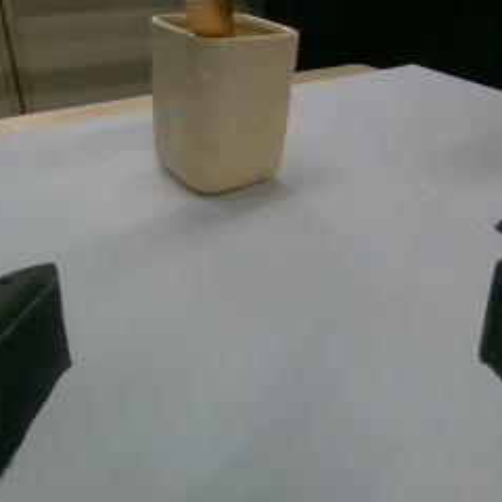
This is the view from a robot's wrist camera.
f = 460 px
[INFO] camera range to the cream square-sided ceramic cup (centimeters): 28.0
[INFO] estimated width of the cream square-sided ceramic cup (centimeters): 9.7
